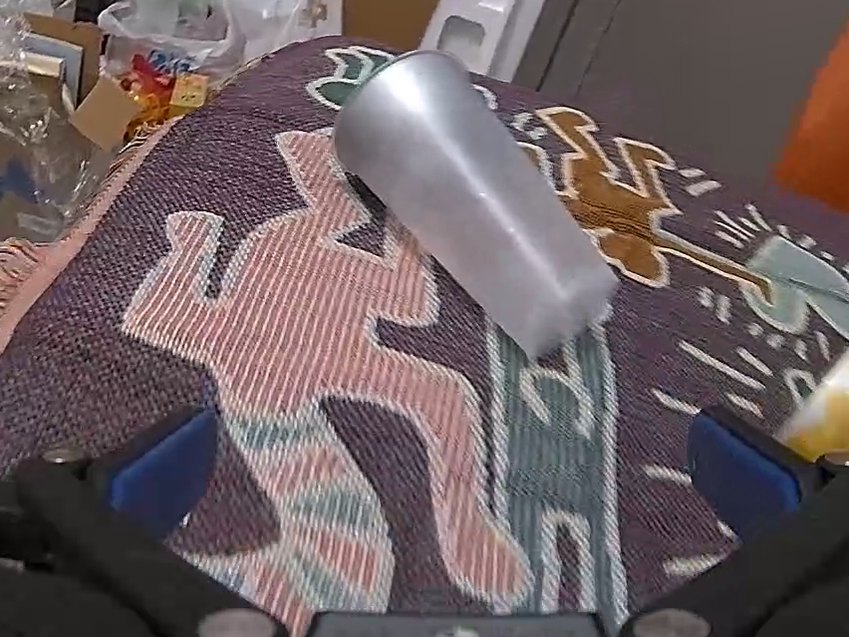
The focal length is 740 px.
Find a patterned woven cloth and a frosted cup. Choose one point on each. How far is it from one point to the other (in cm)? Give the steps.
Patterned woven cloth: at (399, 465), depth ≈ 27.7 cm
Frosted cup: at (421, 136), depth ≈ 35.2 cm
Gap in the image plane ≈ 13.6 cm
Depth gap = 35.2 − 27.7 = 7.5 cm
Total distance = √(gap in the image plane² + depth gap²) = √(13.6² + 7.5²) = 15.5 cm
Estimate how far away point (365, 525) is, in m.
0.25
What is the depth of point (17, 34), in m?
1.01
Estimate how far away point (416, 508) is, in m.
0.27
